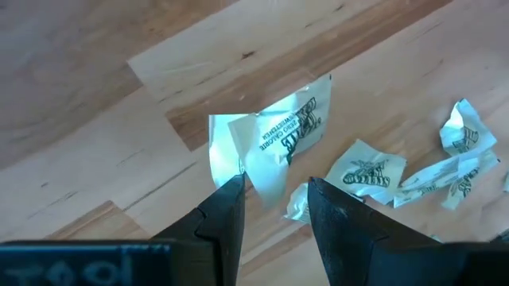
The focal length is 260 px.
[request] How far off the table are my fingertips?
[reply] 0.9 inches
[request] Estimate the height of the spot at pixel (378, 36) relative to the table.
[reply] 0.0 inches
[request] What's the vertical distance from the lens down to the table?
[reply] 4.0 inches
